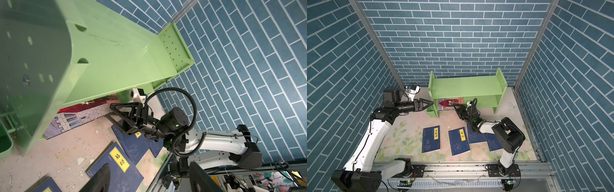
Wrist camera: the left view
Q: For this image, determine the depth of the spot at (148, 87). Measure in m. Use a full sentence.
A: From the viewpoint of this photo, the spot at (148, 87) is 0.560 m away.
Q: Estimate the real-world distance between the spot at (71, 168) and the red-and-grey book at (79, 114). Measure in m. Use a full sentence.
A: The segment joining the spot at (71, 168) and the red-and-grey book at (79, 114) has a length of 0.166 m.
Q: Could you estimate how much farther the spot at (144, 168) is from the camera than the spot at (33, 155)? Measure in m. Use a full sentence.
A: From the camera, the spot at (144, 168) is more distant than the spot at (33, 155) by 0.237 m.
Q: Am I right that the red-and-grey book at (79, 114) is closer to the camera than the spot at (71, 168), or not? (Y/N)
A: Y
